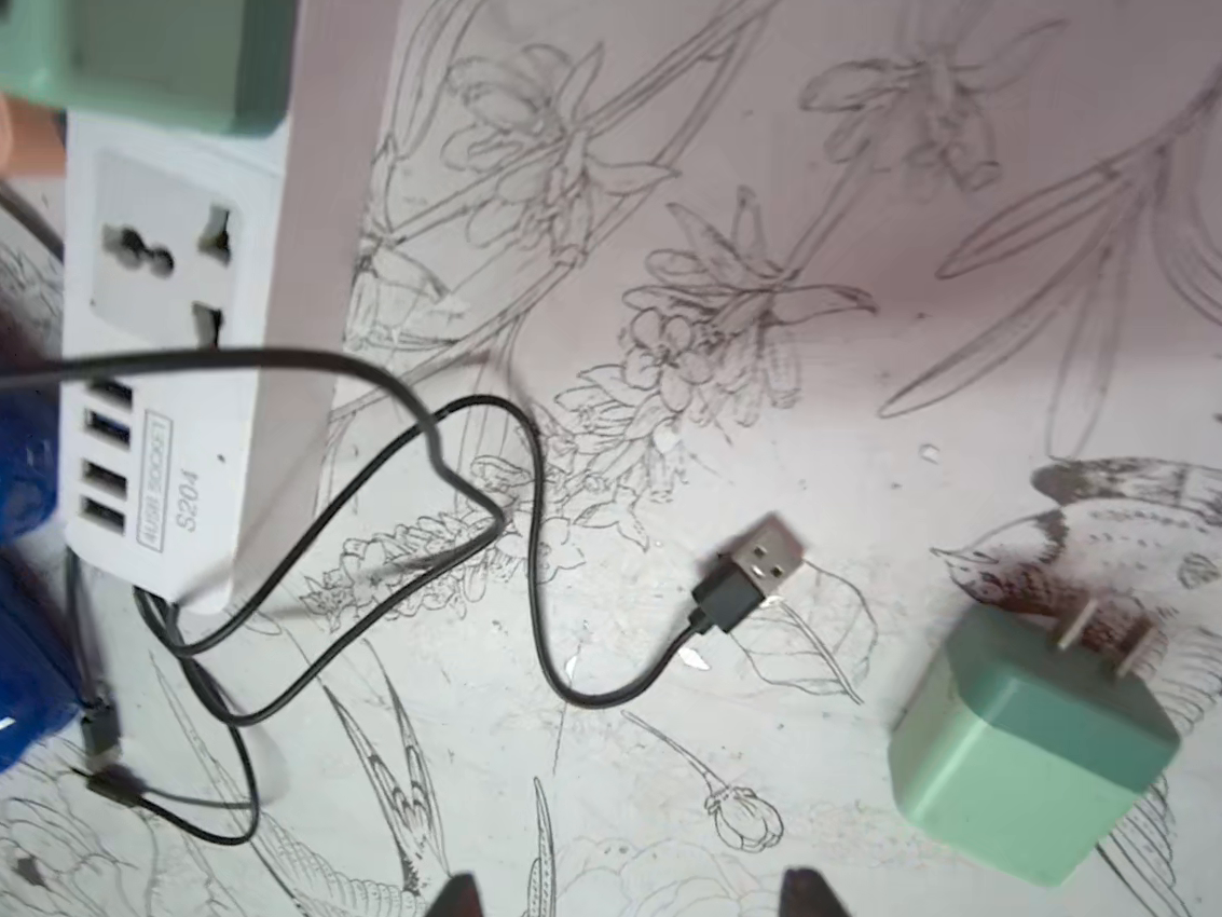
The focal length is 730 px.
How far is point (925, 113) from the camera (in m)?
0.14
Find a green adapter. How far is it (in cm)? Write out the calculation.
Position in the image: (1033, 742)
Opposite edges: (935, 839), (1100, 655)
Size in the image = sqrt((1100 - 935)**2 + (839 - 655)**2) = 247 px
Real size ~ 5.2 cm
Distance = focal length * real size / size in the image = 730 * 5.2 / 247 = 15.4 cm
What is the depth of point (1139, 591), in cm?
16.4
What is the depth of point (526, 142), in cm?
16.0
